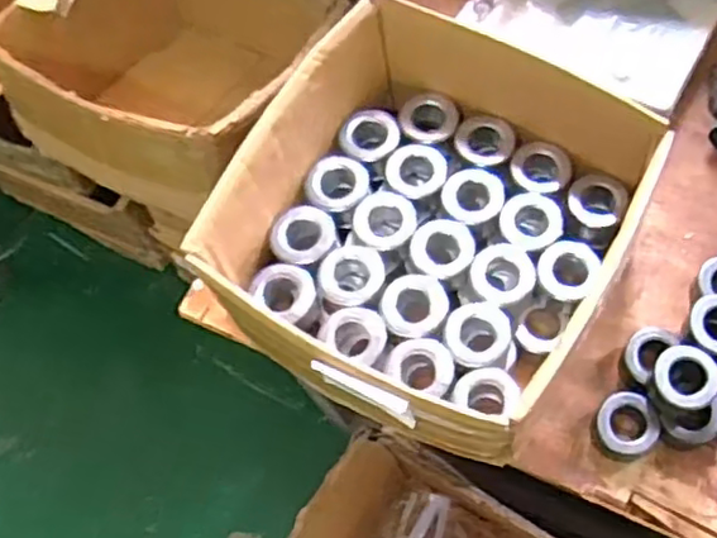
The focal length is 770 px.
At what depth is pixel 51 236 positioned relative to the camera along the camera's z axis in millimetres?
1634

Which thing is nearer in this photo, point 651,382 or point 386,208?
point 651,382

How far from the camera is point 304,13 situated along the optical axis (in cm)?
106.9

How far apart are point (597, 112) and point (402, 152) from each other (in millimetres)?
197

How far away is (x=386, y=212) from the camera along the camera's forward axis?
0.781m

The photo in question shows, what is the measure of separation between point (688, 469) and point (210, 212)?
494 mm

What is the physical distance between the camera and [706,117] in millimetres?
843

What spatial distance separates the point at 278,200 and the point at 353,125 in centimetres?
11.1

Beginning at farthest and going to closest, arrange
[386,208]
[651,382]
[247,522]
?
[247,522] > [386,208] > [651,382]

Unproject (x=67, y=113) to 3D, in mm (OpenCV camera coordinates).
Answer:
(-314, -168, 936)

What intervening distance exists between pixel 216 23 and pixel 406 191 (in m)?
0.502

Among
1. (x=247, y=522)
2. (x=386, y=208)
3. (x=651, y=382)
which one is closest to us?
(x=651, y=382)

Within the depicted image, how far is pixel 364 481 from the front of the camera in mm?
809

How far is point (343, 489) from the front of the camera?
30.25 inches

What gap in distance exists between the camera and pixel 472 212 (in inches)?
29.67

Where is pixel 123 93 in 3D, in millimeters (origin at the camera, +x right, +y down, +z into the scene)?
(-320, -242, 1175)

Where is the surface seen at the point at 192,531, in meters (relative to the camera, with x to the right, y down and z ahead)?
(-0.281, 0.457, 1.370)

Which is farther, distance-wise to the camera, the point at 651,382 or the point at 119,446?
the point at 119,446

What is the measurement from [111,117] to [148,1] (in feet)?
1.036

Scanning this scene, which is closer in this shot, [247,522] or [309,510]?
[309,510]

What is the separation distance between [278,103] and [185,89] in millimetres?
471

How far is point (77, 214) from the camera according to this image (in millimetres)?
1303

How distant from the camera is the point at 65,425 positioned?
1468 mm
